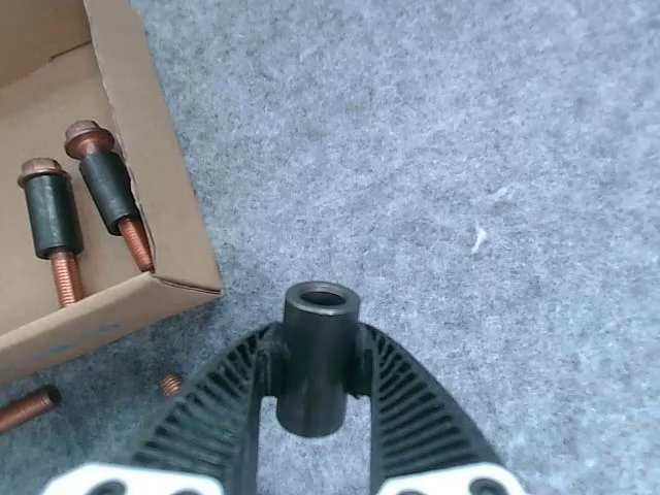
Q1. depth from camera for the sleeve at [316, 396]
(Unit: centimeters)
A1. ~11.5 cm

Q2. Could you check which is nearer to the camera, the spot at [10, 97] or the spot at [407, 188]?
A2. the spot at [407, 188]

Q3. Tell me whether the spot at [131, 257] is closer to the camera than the spot at [358, 424].
A3. no

Q4. Report the depth value at the spot at [348, 272]. (Unit: centimeters)
A4. ~19.0 cm

Q5. the depth at the spot at [619, 340] (centimeters)?
A5. ~16.7 cm

Q6. The spot at [360, 219] is how far from the camera (centimeters)?
A6. ~19.3 cm

Q7. How far is the sleeve at [316, 396] located from the spot at [407, 188] (centimeters)?
A7. ~10.4 cm

